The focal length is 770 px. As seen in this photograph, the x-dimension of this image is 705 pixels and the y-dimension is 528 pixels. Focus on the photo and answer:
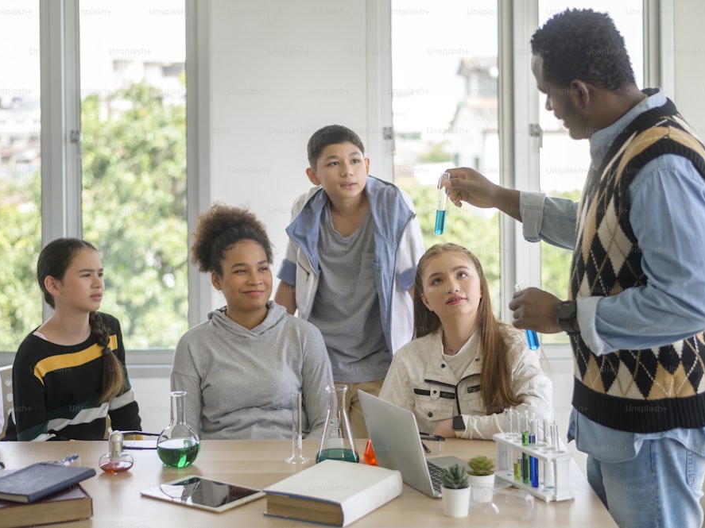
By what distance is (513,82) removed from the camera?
3.63m

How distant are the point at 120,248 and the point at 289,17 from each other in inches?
53.5

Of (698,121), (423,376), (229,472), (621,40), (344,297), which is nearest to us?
(621,40)

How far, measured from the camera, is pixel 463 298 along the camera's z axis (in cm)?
232

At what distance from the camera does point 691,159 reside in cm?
141

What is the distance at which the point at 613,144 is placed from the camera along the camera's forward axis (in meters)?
1.56

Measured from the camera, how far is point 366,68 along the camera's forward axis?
3558 millimetres

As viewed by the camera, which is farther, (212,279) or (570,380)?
(570,380)

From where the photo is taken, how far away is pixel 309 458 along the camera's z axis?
192 centimetres

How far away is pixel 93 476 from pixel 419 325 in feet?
3.67

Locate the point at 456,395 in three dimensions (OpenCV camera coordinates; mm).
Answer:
(302, 383, 2221)

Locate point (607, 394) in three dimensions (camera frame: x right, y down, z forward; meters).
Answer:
(0.52, 0.26, 1.54)

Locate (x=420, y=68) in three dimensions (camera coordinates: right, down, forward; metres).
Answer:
(0.33, -0.94, 3.69)

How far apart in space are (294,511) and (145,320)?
238 centimetres

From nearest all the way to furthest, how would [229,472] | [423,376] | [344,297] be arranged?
[229,472] < [423,376] < [344,297]

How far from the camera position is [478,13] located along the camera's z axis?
3.68 metres

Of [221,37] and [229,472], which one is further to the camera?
[221,37]

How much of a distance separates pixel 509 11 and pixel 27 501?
9.95ft

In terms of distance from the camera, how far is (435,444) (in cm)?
200

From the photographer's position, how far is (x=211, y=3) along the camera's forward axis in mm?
3530

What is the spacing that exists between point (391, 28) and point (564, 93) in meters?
2.23

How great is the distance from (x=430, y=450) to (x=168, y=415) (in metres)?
1.92

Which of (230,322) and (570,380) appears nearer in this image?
(230,322)
